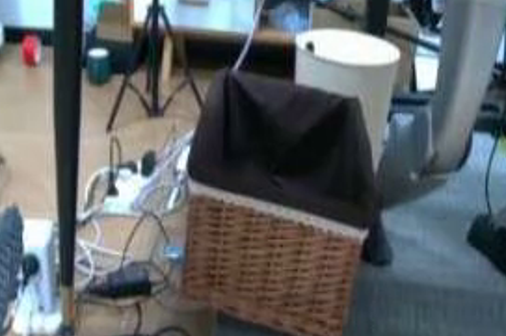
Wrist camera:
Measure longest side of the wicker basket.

28.1 cm

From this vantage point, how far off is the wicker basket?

101.9 cm

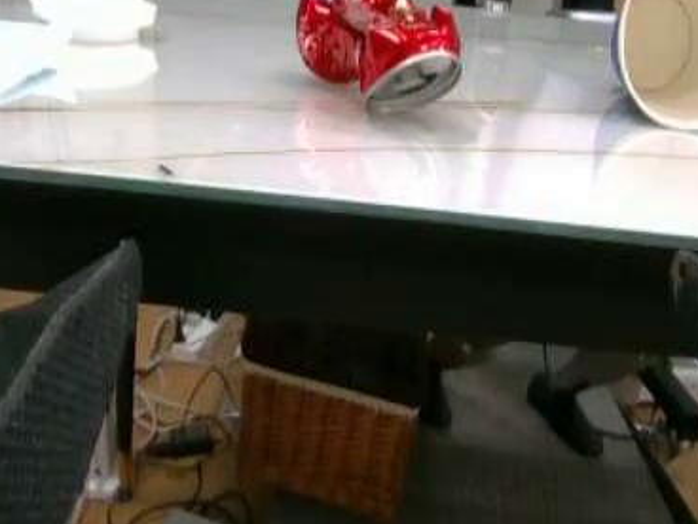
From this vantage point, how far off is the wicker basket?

105.3 cm

